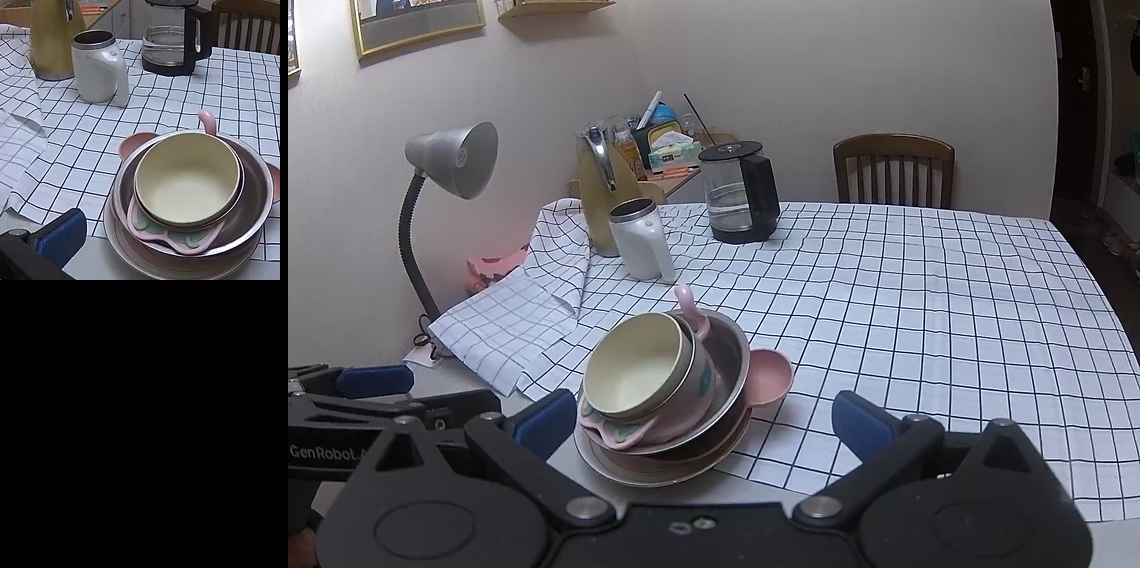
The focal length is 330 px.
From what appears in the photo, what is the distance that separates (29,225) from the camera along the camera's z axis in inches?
17.17

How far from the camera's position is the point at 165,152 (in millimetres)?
379

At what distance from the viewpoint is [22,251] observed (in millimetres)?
87

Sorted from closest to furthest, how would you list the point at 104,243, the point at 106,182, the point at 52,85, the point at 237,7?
1. the point at 104,243
2. the point at 106,182
3. the point at 52,85
4. the point at 237,7

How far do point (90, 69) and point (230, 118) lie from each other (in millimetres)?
293

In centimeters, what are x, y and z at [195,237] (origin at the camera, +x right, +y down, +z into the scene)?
(5.4, 9.9, 31.7)

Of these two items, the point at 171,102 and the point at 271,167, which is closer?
the point at 271,167

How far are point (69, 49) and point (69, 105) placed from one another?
14.2 cm

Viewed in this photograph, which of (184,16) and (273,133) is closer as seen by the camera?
(273,133)

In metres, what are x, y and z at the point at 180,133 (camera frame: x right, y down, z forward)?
(0.047, -0.007, 0.376)

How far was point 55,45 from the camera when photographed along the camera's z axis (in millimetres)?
714

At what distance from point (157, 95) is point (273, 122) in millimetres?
253

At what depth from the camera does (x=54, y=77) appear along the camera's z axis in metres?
0.762

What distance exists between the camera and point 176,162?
0.384 m

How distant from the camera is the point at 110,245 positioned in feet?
1.215

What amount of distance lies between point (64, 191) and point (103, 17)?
837 mm

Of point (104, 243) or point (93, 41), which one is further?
point (93, 41)

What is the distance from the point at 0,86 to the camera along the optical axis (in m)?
0.707

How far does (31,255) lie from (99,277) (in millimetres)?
319

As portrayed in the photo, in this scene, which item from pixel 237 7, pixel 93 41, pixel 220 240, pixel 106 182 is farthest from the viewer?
pixel 237 7

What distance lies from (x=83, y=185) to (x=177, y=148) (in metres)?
0.187

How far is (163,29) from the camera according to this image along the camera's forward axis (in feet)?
2.350

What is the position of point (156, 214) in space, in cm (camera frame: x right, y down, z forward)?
(1.5, 7.5, 32.5)
